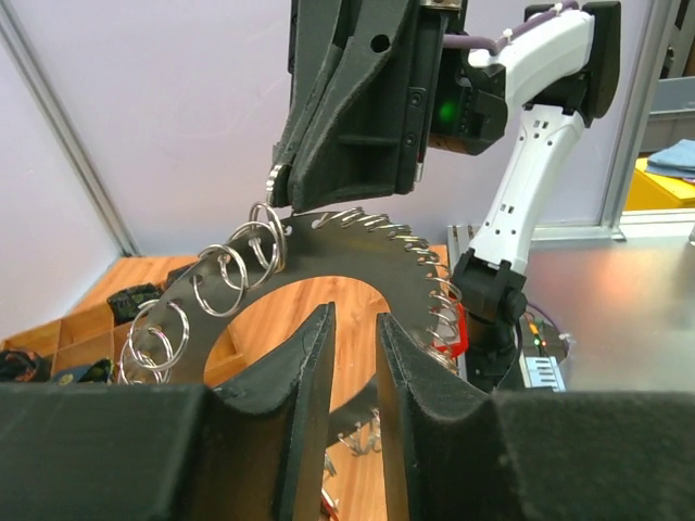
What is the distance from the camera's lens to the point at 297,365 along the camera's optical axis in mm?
92

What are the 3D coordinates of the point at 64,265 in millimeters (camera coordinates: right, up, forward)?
(-567, -2, 821)

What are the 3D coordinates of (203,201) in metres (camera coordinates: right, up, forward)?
(-0.315, 0.132, 0.884)

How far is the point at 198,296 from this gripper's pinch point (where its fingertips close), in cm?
5.5

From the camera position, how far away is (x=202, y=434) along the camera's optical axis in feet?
0.112

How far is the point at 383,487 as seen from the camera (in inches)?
3.29

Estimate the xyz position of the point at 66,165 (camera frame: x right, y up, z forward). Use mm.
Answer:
(-569, 196, 829)

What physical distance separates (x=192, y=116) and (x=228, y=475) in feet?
2.763

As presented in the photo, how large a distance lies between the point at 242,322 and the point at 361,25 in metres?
0.605

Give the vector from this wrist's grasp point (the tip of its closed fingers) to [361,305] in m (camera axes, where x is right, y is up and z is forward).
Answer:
(0.012, -0.050, 0.556)

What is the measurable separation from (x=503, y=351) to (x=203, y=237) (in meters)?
0.674

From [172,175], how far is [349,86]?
796 millimetres

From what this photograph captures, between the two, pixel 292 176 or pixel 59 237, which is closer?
pixel 292 176

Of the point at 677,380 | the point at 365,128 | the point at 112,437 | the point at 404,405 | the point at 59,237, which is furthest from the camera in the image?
the point at 59,237

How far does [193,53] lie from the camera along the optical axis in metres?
0.711

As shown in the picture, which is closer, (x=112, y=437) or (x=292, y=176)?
(x=112, y=437)

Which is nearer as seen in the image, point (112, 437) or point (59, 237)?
point (112, 437)

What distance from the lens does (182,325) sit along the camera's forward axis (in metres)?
0.151

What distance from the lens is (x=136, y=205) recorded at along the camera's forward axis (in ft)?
2.991

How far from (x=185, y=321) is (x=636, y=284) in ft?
2.350

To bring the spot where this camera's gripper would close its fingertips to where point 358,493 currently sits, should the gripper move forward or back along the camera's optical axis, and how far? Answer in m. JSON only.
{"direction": "forward", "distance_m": 0.312}

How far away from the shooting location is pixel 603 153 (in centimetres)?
72.3

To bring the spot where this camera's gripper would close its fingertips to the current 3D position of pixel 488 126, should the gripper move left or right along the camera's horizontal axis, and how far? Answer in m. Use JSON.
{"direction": "right", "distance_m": 0.098}

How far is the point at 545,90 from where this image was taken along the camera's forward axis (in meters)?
0.479

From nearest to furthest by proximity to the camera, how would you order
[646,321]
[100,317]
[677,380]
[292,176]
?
1. [292,176]
2. [677,380]
3. [646,321]
4. [100,317]

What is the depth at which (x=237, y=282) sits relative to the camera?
149mm

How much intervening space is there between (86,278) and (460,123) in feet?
2.829
